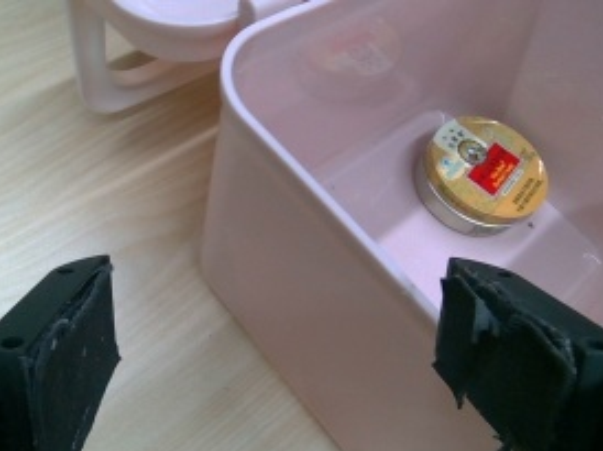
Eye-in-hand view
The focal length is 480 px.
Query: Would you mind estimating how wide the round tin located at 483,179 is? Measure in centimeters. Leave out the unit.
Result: 6.6
